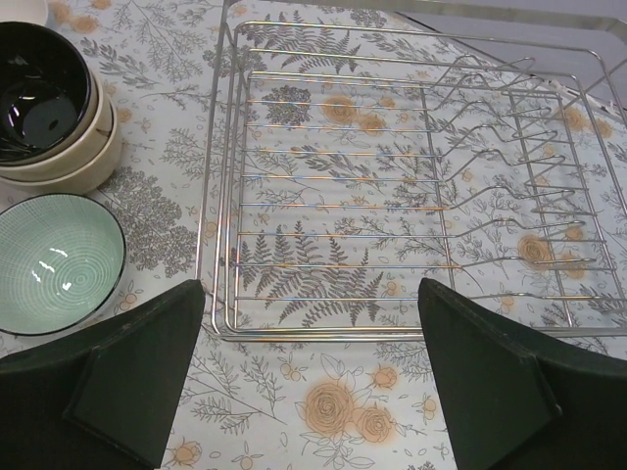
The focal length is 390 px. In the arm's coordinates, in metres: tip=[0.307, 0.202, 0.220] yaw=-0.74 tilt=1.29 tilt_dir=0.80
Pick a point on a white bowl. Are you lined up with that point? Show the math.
White bowl: pixel (81, 181)
Where the gripper would land if it went straight down: (291, 356)
Gap right in the picture ≈ -0.184 m
Gap up in the picture ≈ 0.132 m
Picture right, in the arm's axes = (cos(yaw), sin(yaw)) = (cos(-0.74), sin(-0.74)) = (0.738, -0.674)
Picture up, in the arm's axes = (-sin(yaw), cos(yaw)) = (0.674, 0.738)
Move = gap right × picture right + gap up × picture up = -0.184 × (0.738, -0.674) + 0.132 × (0.674, 0.738) = (-0.047, 0.221) m
Goal = tip + move = (0.307, 0.202) + (-0.047, 0.221) = (0.260, 0.423) m
Length of the move = √((-0.047)² + 0.221²) = 0.226 m
Lined up (within 0.02 m)? 0.226 ≥ 0.02, so no
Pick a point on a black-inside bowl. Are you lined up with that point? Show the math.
Black-inside bowl: pixel (44, 72)
Where the gripper would land if it went straight down: (291, 356)
Gap right in the picture ≈ -0.215 m
Gap up in the picture ≈ 0.210 m
Picture right, in the arm's axes = (cos(yaw), sin(yaw)) = (cos(-0.74), sin(-0.74)) = (0.738, -0.674)
Picture up, in the arm's axes = (-sin(yaw), cos(yaw)) = (0.674, 0.738)
Move = gap right × picture right + gap up × picture up = -0.215 × (0.738, -0.674) + 0.210 × (0.674, 0.738) = (-0.017, 0.300) m
Goal = tip + move = (0.307, 0.202) + (-0.017, 0.300) = (0.290, 0.502) m
Length of the move = √((-0.017)² + 0.300²) = 0.300 m
Lined up (within 0.02 m)? 0.300 ≥ 0.02, so no
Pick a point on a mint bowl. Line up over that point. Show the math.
Mint bowl: pixel (62, 240)
Where the gripper would land if it went straight down: (291, 356)
Gap right in the picture ≈ -0.198 m
Gap up in the picture ≈ 0.086 m
Picture right, in the arm's axes = (cos(yaw), sin(yaw)) = (cos(-0.74), sin(-0.74)) = (0.738, -0.674)
Picture up, in the arm's axes = (-sin(yaw), cos(yaw)) = (0.674, 0.738)
Move = gap right × picture right + gap up × picture up = -0.198 × (0.738, -0.674) + 0.086 × (0.674, 0.738) = (-0.088, 0.197) m
Goal = tip + move = (0.307, 0.202) + (-0.088, 0.197) = (0.219, 0.399) m
Length of the move = √((-0.088)² + 0.197²) = 0.216 m
Lined up before the move (within 0.02 m)? 0.216 ≥ 0.02, so no
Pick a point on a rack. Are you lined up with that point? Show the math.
Rack: pixel (301, 161)
Where the gripper would land if it went straight down: (291, 356)
Gap right in the picture ≈ 0.004 m
Gap up in the picture ≈ 0.199 m
Picture right, in the arm's axes = (cos(yaw), sin(yaw)) = (cos(-0.74), sin(-0.74)) = (0.738, -0.674)
Picture up, in the arm's axes = (-sin(yaw), cos(yaw)) = (0.674, 0.738)
Move = gap right × picture right + gap up × picture up = 0.004 × (0.738, -0.674) + 0.199 × (0.674, 0.738) = (0.137, 0.144) m
Goal = tip + move = (0.307, 0.202) + (0.137, 0.144) = (0.444, 0.346) m
Length of the move = √(0.137² + 0.144²) = 0.199 m
Lined up (within 0.02 m)? 0.199 ≥ 0.02, so no
